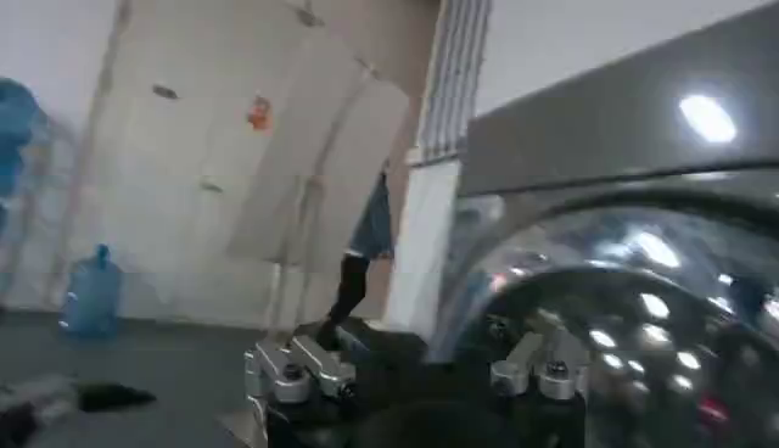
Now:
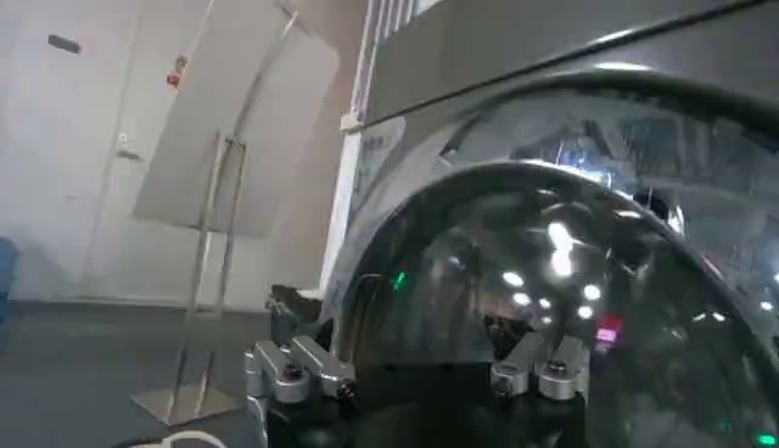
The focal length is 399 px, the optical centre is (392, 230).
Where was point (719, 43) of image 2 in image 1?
out of view
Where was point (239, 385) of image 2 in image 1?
hidden
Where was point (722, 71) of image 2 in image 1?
out of view
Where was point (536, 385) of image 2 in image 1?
on the gripper
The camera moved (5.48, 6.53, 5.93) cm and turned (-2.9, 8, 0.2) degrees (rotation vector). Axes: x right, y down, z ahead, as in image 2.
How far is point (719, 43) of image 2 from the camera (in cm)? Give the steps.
Match in image 1: out of view, so can't triangulate
Estimated depth ≈ 25.8 cm
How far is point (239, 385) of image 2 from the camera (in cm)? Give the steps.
Match in image 1: hidden, so can't triangulate
Estimated depth ≈ 169.5 cm
